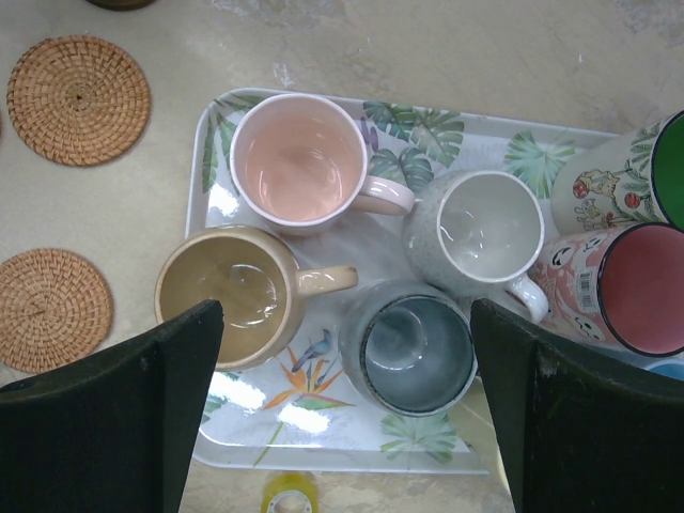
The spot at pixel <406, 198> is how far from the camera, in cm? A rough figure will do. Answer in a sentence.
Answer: The estimated depth of the spot at pixel <406, 198> from the camera is 29 centimeters.
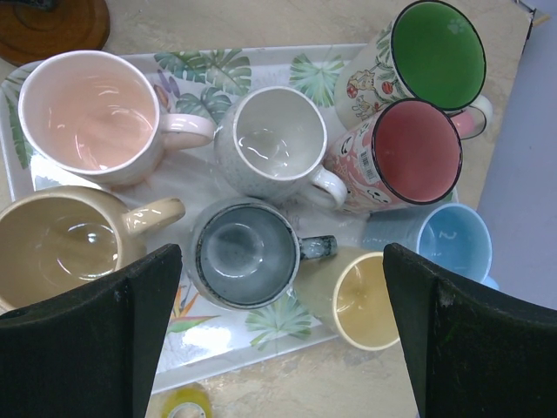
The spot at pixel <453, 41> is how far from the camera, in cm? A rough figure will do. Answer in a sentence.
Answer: The estimated depth of the spot at pixel <453, 41> from the camera is 32 centimeters.
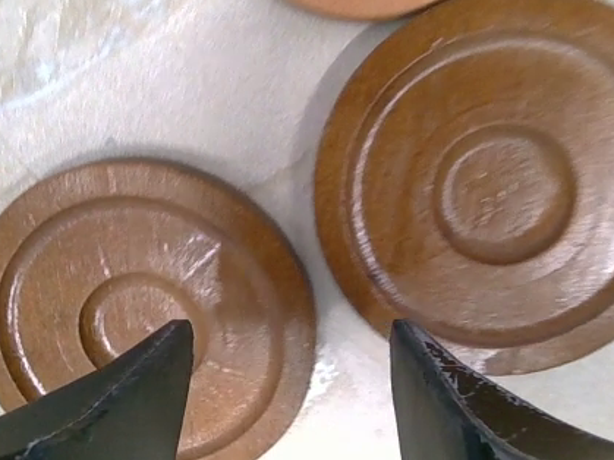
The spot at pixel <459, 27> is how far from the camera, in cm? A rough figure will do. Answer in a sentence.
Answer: The estimated depth of the spot at pixel <459, 27> from the camera is 15 centimeters.
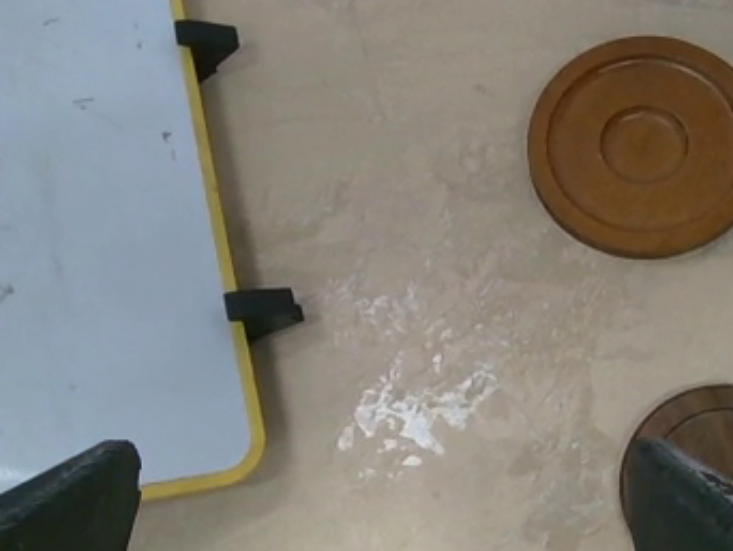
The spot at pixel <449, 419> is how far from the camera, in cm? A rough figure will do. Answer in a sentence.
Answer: The estimated depth of the spot at pixel <449, 419> from the camera is 38 centimeters.
